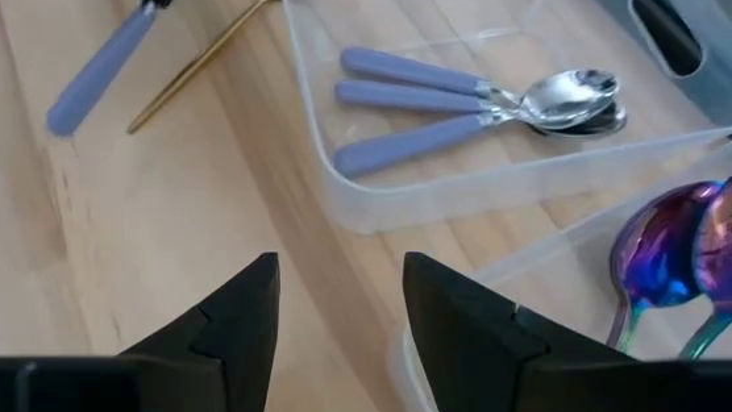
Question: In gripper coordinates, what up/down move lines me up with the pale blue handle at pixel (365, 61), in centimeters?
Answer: Up by 4.0 centimetres.

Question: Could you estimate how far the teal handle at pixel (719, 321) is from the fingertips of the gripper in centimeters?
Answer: Approx. 18.2 centimetres.

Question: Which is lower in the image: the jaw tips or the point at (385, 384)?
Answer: The point at (385, 384).

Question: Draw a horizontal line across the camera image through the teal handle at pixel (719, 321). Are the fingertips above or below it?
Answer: Above.

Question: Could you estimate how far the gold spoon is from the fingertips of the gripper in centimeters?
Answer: Approx. 21.1 centimetres.

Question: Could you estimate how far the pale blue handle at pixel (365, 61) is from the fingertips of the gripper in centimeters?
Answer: Approx. 18.8 centimetres.

